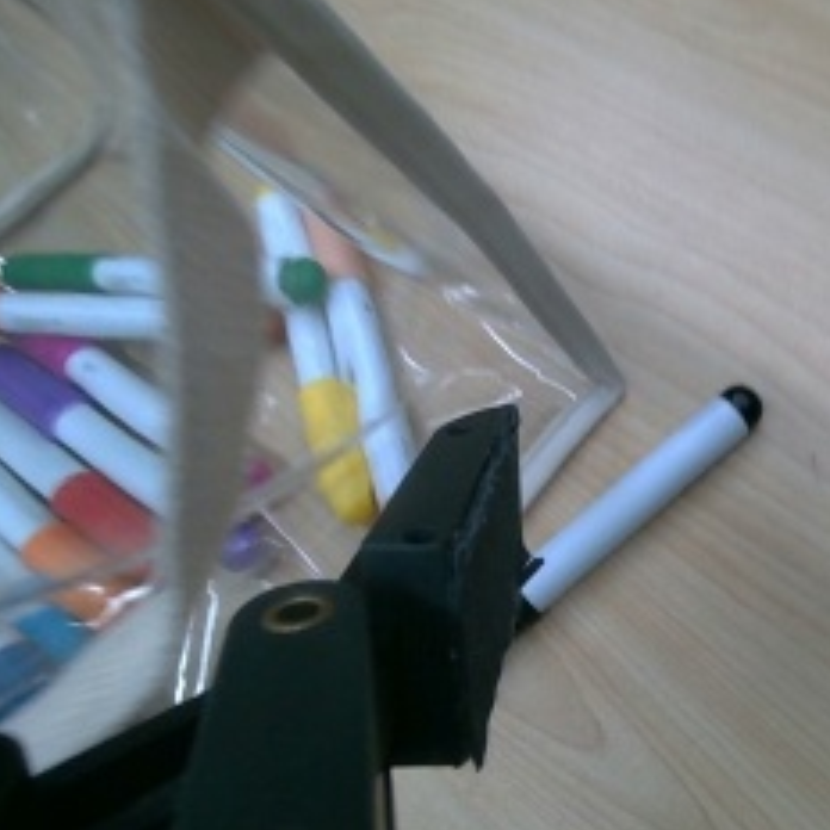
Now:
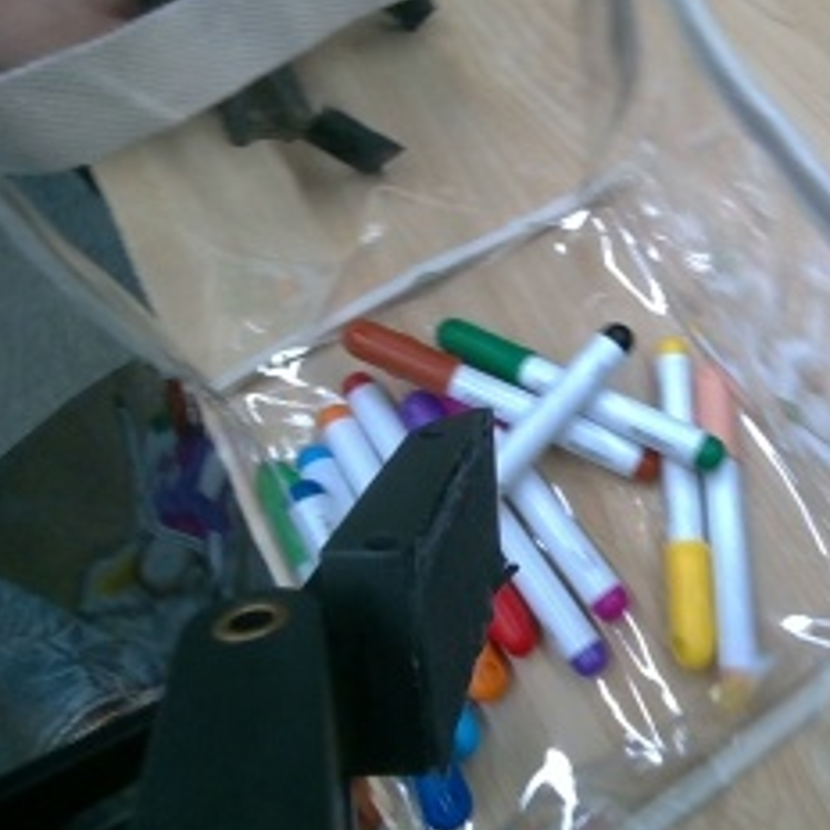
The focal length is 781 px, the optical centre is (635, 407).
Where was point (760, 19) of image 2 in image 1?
out of view
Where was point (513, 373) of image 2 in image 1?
[84, 281]
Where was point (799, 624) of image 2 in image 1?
hidden
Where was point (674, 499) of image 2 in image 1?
[298, 344]
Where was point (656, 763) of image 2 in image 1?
hidden
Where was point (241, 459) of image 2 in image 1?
out of view
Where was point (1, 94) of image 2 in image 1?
out of view
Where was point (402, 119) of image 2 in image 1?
out of view
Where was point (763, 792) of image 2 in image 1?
hidden
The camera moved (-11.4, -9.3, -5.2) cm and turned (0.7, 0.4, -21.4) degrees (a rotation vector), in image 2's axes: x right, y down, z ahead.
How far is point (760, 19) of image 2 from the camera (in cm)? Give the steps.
Match in image 1: out of view, so can't triangulate
Depth ~ 42.5 cm
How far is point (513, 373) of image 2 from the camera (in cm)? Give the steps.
Match in image 1: (84, 281)
Lens distortion: small
Corrected for the turn = (84, 281) rotated by (-0.7, -0.4, 21.4) degrees = (160, 97)
Shift in x = 160 - 513 = -353 px
Pixels from centre = 160 - 635 = -475 px
Depth = (focal length * move right - pixels from centre * move ahead) / shift = (781 * (-11.4) - (-475) * (-5.2)) / (-353) = (-8903.4 - 2470) / (-353) = -11373.4 / (-353) = 32.2 cm
